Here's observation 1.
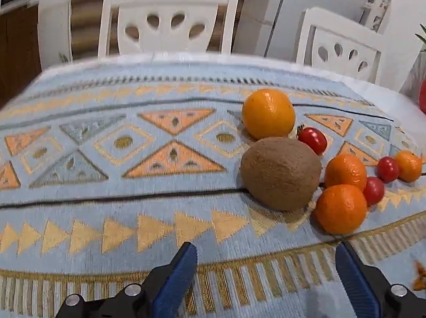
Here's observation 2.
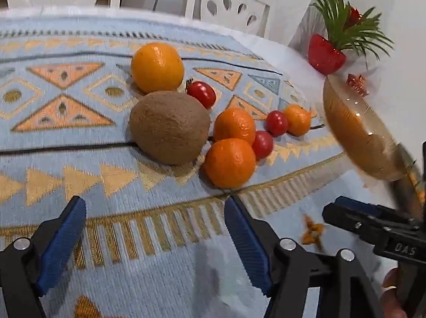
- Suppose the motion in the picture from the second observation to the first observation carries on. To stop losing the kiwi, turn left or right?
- Right
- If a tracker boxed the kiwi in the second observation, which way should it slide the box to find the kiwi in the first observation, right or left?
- Right
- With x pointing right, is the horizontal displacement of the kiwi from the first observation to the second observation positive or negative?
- Negative
